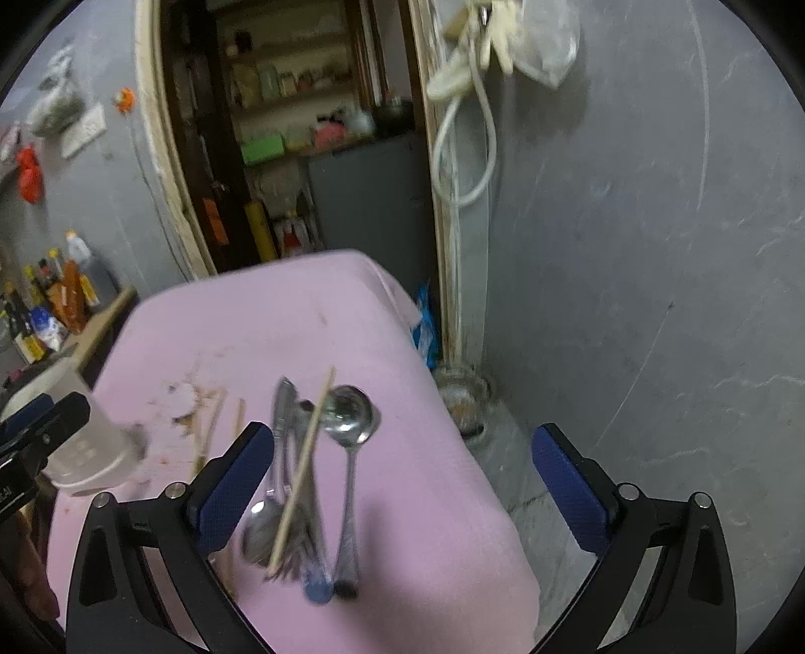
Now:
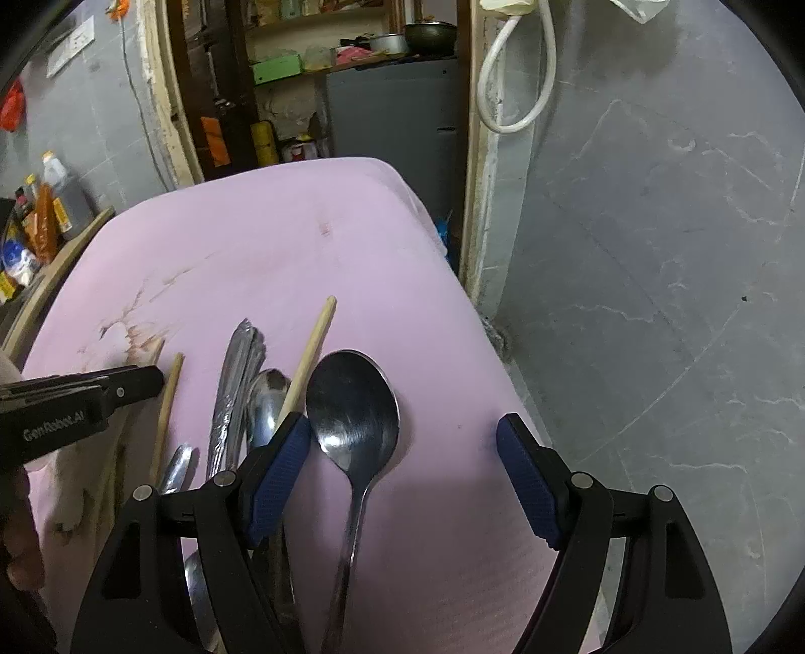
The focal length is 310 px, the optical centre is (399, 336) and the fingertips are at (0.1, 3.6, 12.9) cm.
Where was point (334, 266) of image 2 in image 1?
[332, 345]
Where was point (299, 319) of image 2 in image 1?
[314, 376]
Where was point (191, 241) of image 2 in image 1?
[227, 327]
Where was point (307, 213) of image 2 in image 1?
[308, 307]
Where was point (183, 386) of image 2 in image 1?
[243, 417]
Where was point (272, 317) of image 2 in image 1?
[298, 375]
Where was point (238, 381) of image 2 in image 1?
[284, 409]
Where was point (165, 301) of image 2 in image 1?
[219, 368]
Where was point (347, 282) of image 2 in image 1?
[343, 356]
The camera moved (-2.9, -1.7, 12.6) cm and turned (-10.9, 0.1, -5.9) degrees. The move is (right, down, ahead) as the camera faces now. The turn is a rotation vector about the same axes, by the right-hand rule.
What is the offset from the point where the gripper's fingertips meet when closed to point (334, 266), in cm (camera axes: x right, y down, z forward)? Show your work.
Match in image 1: (332, 345)
Lens distortion: too large to triangulate
Depth by eye ≈ 18.8 cm
Right of the camera = (x - centre x) × depth / focal length = (334 - 399) × 18.8 / 310 = -3.9 cm
Down from the camera = (y - centre y) × depth / focal length = (266 - 336) × 18.8 / 310 = -4.2 cm
Offset = (right, down, depth) - fingertips = (-3.9, -4.2, 18.8) - (0.1, 3.6, 12.9) = (-4.0, -7.8, 5.9) cm
Between the fingers? no
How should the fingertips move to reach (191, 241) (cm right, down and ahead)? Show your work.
Match in image 1: (227, 327)
Lens distortion: too large to triangulate
Depth by eye ≈ 23.4 cm
Right of the camera ≈ -19.6 cm
Down from the camera ≈ -8.9 cm
Offset = (right, down, depth) - fingertips = (-19.6, -8.9, 23.4) - (0.1, 3.6, 12.9) = (-19.7, -12.5, 10.5) cm
Between the fingers? no
